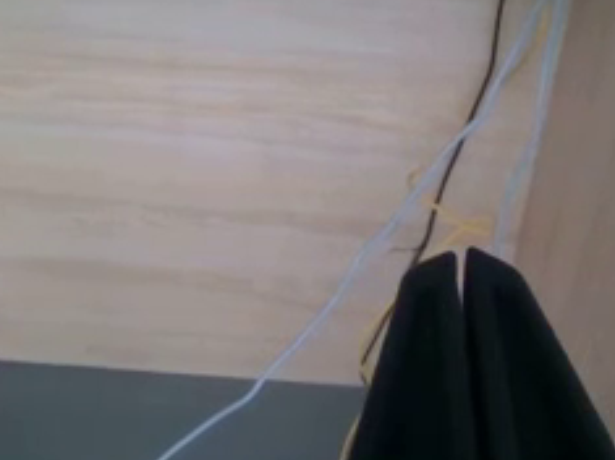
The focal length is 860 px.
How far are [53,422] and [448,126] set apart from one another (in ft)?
2.27

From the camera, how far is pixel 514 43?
0.88 metres

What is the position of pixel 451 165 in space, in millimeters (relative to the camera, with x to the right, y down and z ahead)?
(164, -71, 989)

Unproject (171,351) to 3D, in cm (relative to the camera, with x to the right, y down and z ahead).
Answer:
(-19.3, 17.8, 127.1)

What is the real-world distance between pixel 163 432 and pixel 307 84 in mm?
548

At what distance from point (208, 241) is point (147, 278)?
113mm

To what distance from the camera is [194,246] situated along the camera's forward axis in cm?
113.2

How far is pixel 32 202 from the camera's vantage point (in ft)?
3.68

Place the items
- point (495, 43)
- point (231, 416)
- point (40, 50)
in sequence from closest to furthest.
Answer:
1. point (495, 43)
2. point (40, 50)
3. point (231, 416)

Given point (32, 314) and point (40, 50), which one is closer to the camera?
point (40, 50)

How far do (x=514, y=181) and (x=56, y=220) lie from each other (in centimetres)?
56.8

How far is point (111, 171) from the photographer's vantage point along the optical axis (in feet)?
3.51

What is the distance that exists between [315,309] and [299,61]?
1.221ft

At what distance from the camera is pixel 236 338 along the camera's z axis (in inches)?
48.69

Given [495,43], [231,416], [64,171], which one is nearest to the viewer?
[495,43]

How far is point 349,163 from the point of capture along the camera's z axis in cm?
101.7

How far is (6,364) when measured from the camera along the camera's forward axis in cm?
131.1

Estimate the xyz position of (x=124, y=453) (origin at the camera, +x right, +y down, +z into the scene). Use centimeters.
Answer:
(-24.7, 30.7, 119.9)

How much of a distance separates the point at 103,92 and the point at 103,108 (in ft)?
0.07

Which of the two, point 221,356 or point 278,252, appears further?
point 221,356

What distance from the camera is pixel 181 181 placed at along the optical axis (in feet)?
3.50

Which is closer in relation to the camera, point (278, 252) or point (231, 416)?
point (278, 252)

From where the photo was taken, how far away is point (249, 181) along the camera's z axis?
105.4 cm
